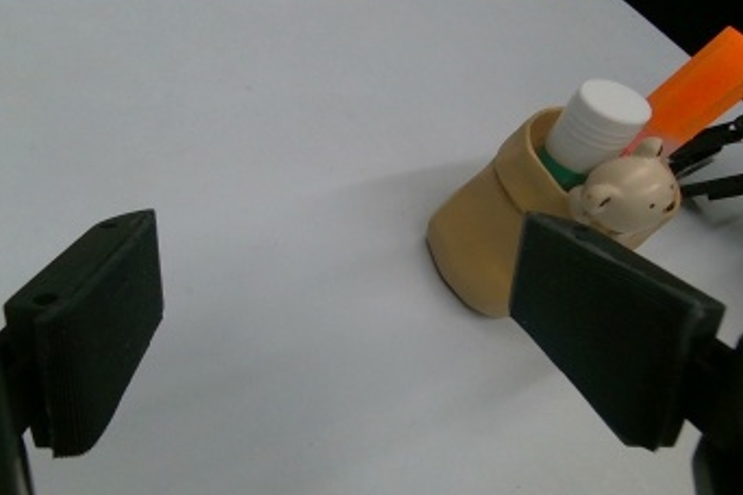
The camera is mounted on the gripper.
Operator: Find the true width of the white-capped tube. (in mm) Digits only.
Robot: 25
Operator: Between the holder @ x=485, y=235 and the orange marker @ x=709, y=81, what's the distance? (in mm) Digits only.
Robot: 102
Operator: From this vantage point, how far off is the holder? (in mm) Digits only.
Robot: 208
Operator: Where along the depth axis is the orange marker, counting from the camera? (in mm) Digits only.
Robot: 182
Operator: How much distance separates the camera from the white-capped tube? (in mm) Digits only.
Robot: 164
